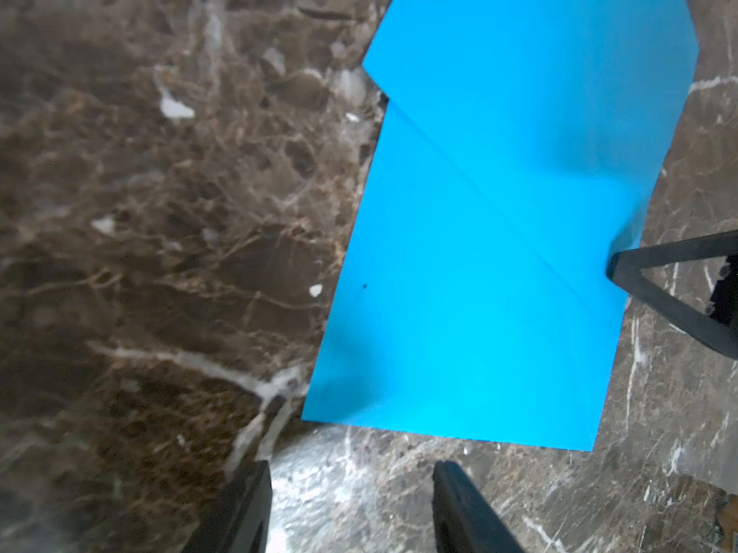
Would the gripper have to move left or right to meet the blue sheet at (537, 94)? Should be right.
Report the blue sheet at (537, 94)'s offset above or below the gripper's aim line in the tool frame. (in m) Roughly 0.096 m up.
how far forward must the claw go to be level with the blue sheet at (537, 94)
(in m) Roughly 0.100 m ahead of the tips.
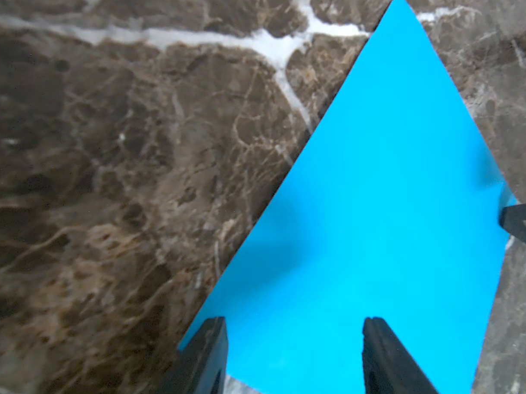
Would the gripper have to move left or right to meet the blue paper at (378, 236)? Should be right.
how far forward must the claw go to be level with the blue paper at (378, 236)
(in m) Roughly 0.052 m ahead of the tips.
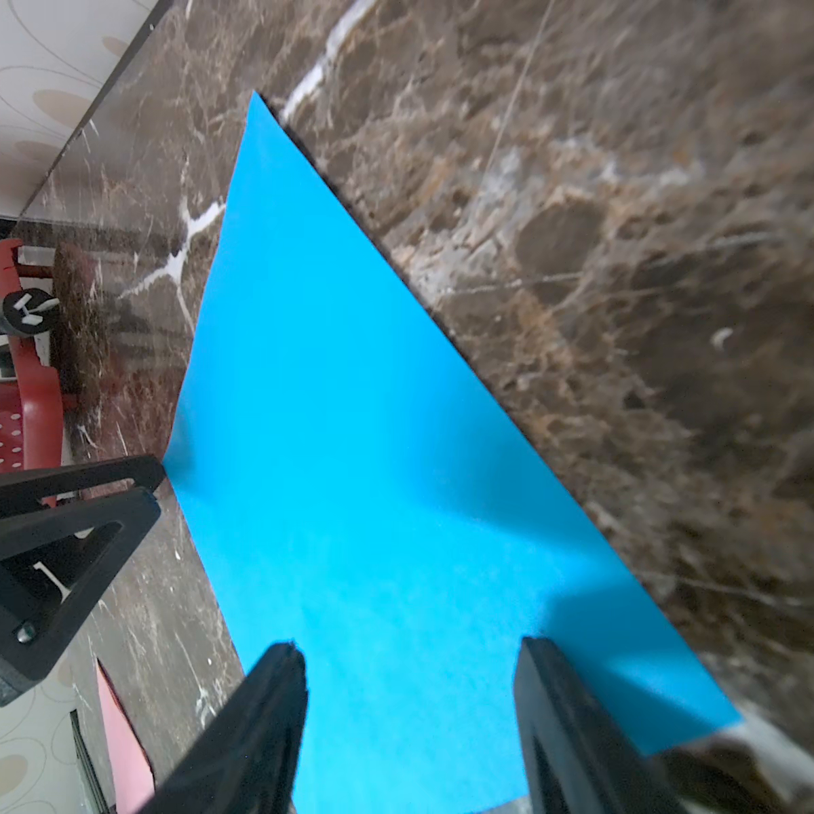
how far forward must the claw go to be level with the blue paper at (397, 540)
(in m) Roughly 0.034 m ahead of the tips.
